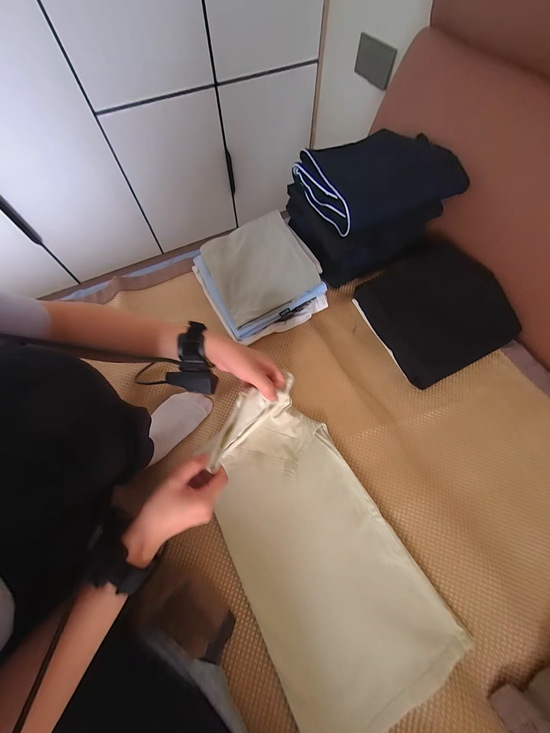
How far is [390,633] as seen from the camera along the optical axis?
0.36 metres

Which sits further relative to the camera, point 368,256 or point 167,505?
point 368,256

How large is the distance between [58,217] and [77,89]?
65.9cm

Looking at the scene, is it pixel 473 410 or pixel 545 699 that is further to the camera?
pixel 473 410

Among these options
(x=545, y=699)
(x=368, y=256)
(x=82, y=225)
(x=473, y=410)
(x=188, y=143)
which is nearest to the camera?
(x=545, y=699)

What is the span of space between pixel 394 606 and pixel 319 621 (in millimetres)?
112

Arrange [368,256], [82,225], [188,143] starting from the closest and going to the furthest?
[368,256], [188,143], [82,225]

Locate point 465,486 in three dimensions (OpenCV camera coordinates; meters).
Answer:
(0.328, 0.206, 0.443)

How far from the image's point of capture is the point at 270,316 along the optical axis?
0.55 m

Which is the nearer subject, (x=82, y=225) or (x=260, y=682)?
(x=260, y=682)

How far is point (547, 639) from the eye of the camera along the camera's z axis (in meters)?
0.35

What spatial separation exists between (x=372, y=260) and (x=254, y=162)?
883mm

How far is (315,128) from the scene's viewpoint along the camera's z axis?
1.04 metres

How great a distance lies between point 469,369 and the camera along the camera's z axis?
0.54 meters

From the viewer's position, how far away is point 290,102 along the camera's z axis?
0.94 m

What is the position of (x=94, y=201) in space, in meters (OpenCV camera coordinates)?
(-0.873, -0.801, 1.234)

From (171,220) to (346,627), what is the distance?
1.69m

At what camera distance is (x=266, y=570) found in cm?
41.1

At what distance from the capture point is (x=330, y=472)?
0.45 m

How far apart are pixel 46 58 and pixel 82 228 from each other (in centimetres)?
68.0

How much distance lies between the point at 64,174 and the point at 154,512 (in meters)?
1.56

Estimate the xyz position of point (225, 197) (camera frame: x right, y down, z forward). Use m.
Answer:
(-0.238, -0.813, 1.230)

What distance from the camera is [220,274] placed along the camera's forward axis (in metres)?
0.61
